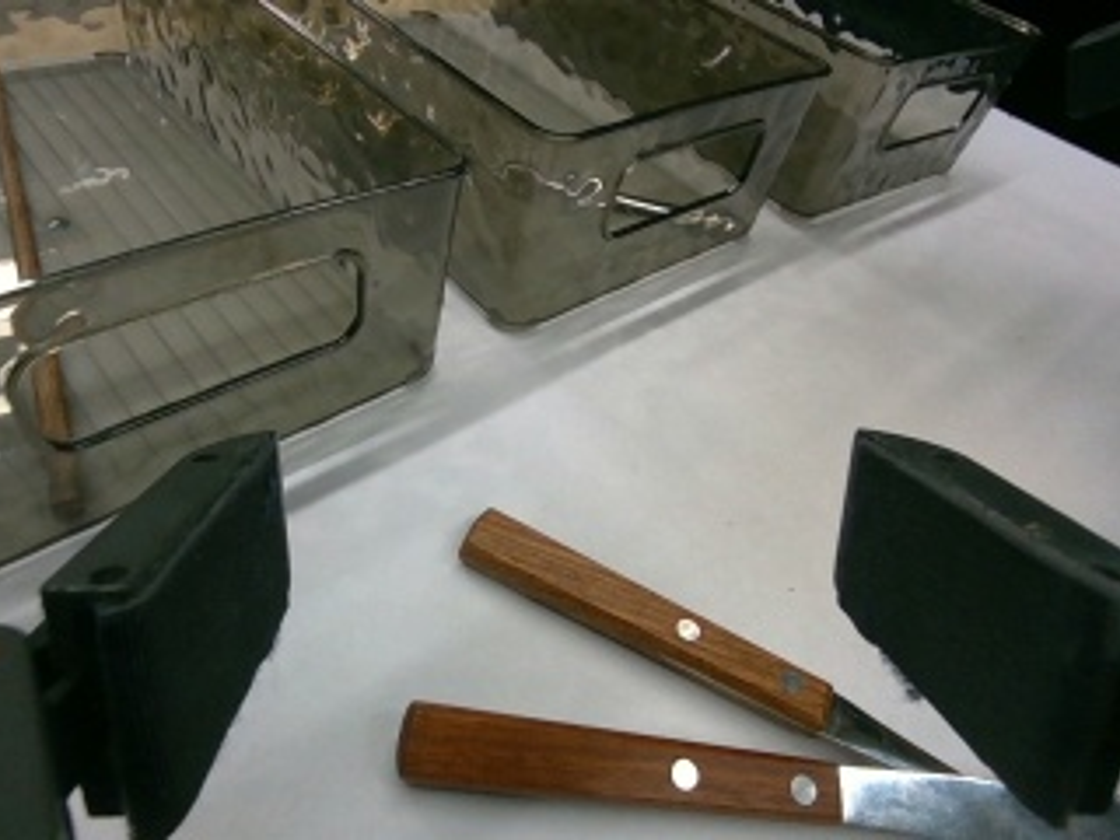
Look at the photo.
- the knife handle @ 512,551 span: 0.097 m
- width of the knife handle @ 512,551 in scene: 0.014 m
